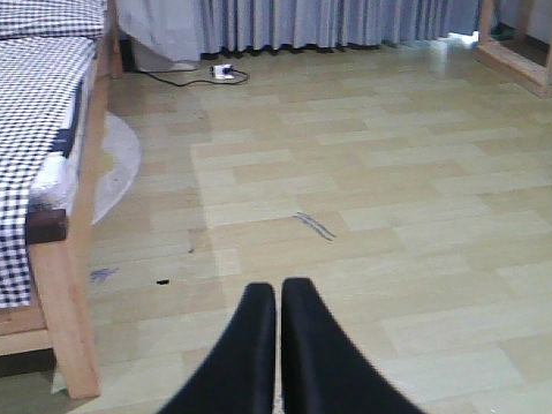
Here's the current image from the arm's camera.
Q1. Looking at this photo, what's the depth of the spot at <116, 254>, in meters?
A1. I'd say 1.670 m.

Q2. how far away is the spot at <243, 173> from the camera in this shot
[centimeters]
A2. Maybe 208.8 cm.

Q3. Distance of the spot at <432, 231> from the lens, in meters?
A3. The spot at <432, 231> sits about 1.784 m away.

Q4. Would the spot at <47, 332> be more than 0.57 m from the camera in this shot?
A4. yep

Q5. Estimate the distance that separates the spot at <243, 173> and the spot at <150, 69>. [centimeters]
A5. ~122.6 cm

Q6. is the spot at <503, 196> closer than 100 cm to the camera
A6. nope

